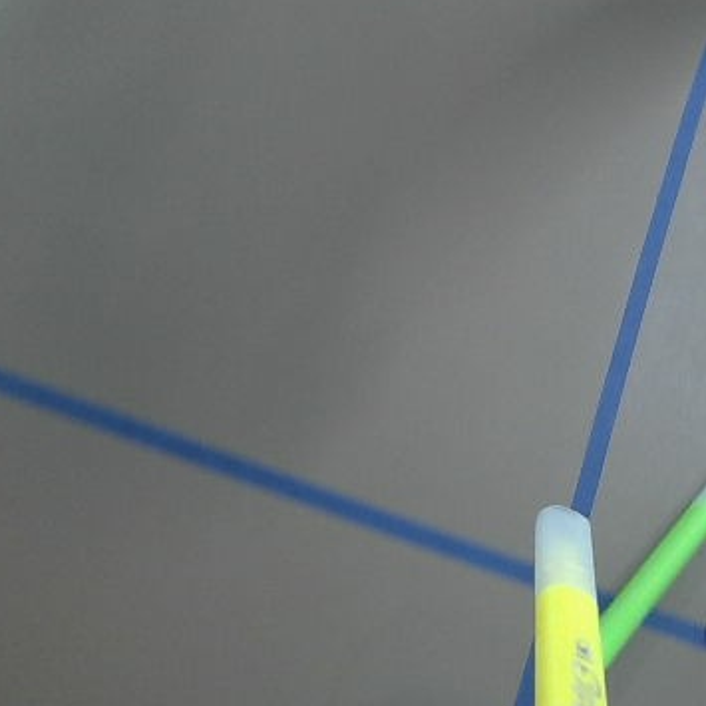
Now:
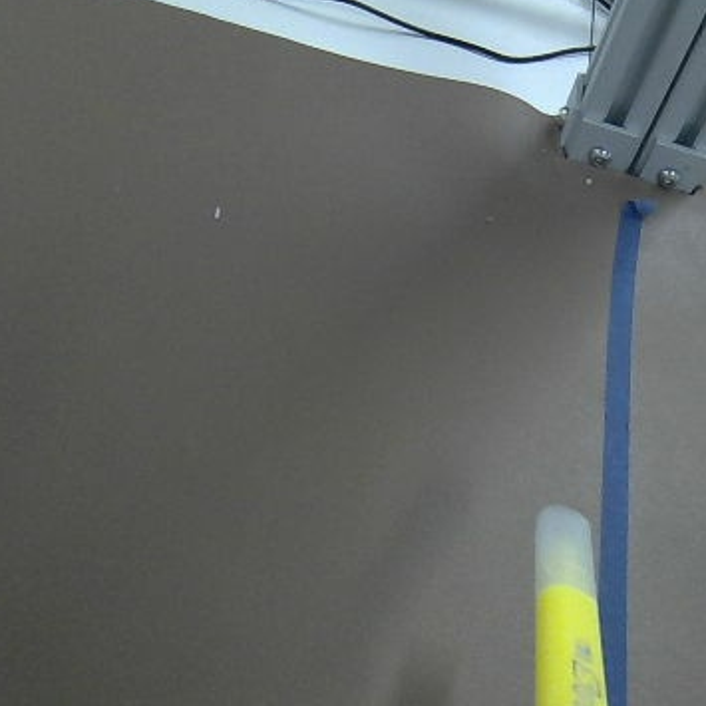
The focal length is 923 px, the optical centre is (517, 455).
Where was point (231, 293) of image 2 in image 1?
[437, 41]
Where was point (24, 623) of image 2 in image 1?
[306, 216]
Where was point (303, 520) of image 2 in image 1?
[462, 189]
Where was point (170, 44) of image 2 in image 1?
out of view
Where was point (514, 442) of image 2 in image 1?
[602, 166]
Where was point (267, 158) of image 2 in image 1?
out of view
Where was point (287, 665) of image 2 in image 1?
[443, 267]
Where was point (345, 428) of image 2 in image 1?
[495, 139]
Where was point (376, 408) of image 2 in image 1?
[517, 130]
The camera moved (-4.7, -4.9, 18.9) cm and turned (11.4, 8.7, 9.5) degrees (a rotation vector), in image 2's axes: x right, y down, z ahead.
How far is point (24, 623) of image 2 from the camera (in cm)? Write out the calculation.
Same point in image 1: (306, 216)
Lens distortion: small
With the camera's turn undone = (306, 216) rotated by (-11.4, -8.7, -9.5) degrees = (138, 448)
Disparity in y = 448 - 623 = -175 px
Pixels from centre = 448 - 455 = -7 px
Depth = (focal length × move down - pixels from centre × move ahead) / disparity = (923 × (-4.9) - (-7) × 18.9) / (-175) = (-4522.7 - (-132.3)) / (-175) = -4390.4 / (-175) = 25.1 cm
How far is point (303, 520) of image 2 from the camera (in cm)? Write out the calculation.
Same point in image 1: (462, 189)
Lens distortion: small
With the camera's turn undone = (462, 189) rotated by (-11.4, -8.7, -9.5) degrees = (296, 399)
Disparity in y = 399 - 520 = -121 px
Pixels from centre = 399 - 455 = -56 px
Depth = (focal length × move down - pixels from centre × move ahead) / disparity = (923 × (-4.9) - (-56) × 18.9) / (-121) = (-4522.7 - (-1058.4)) / (-121) = -3464.3 / (-121) = 28.6 cm
